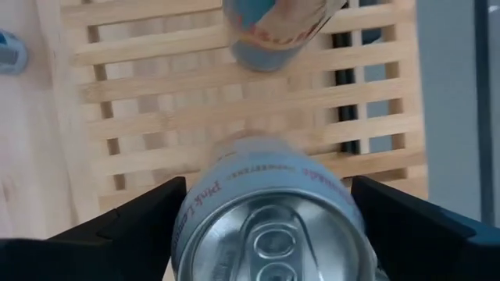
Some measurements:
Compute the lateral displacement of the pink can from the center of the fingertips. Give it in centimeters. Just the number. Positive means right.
-0.4
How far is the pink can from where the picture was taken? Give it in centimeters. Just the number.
7.3
